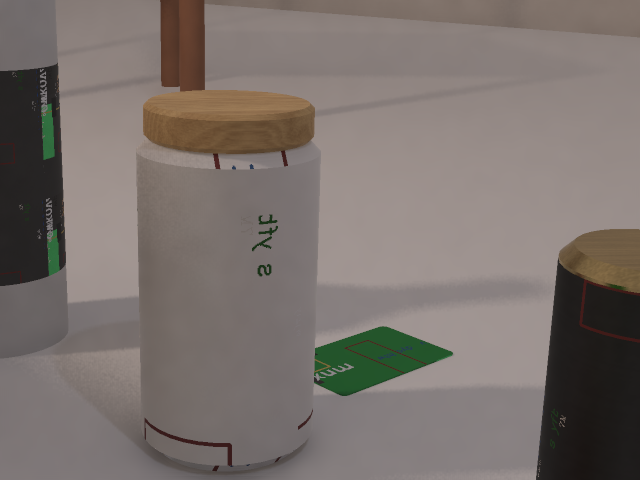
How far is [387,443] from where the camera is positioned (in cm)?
46.3

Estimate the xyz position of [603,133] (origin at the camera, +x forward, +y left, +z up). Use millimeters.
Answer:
(1252, -344, 129)

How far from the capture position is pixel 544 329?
1.992 ft

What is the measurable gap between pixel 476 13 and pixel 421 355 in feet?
7.944

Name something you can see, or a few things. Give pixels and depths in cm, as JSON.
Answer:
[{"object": "jar", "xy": [227, 275], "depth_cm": 40.4}]

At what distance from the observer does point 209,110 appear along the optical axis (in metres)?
0.400

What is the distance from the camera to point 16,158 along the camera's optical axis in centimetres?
51.8

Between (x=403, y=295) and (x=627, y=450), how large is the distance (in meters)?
0.374

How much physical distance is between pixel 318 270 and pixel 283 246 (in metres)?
0.293

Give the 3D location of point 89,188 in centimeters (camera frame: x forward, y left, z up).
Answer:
(90.5, 20.2, 4.5)

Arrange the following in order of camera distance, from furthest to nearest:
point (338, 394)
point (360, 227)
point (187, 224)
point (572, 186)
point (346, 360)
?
point (572, 186)
point (360, 227)
point (346, 360)
point (338, 394)
point (187, 224)

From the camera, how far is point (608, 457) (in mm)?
289

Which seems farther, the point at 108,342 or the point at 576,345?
the point at 108,342

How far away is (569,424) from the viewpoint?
0.971 ft

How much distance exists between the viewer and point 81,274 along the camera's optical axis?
67.8cm

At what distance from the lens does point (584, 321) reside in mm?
286

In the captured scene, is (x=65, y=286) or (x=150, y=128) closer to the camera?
(x=150, y=128)

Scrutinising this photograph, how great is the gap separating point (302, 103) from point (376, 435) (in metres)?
0.156
